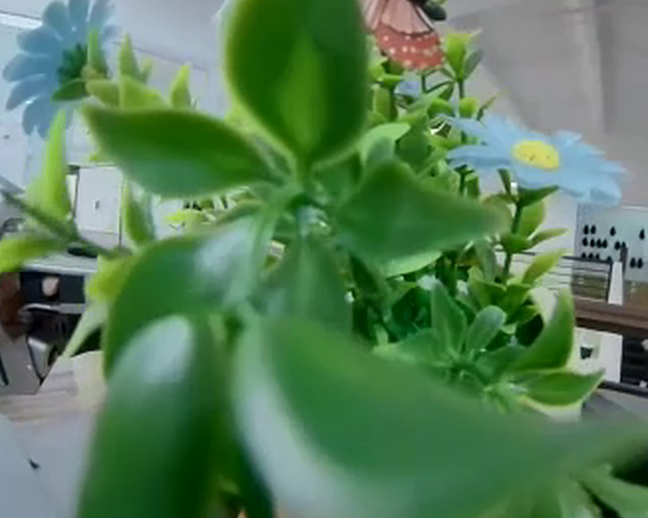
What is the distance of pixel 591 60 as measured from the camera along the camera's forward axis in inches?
93.15

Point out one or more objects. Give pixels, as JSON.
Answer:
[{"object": "potted flower", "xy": [315, 344]}]

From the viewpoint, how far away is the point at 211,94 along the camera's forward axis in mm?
2381

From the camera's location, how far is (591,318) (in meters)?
0.58

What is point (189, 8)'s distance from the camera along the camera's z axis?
7.073 ft

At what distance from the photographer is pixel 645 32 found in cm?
152.0

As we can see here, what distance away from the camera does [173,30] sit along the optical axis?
2.14 m

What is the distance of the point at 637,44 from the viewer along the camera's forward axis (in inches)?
68.09
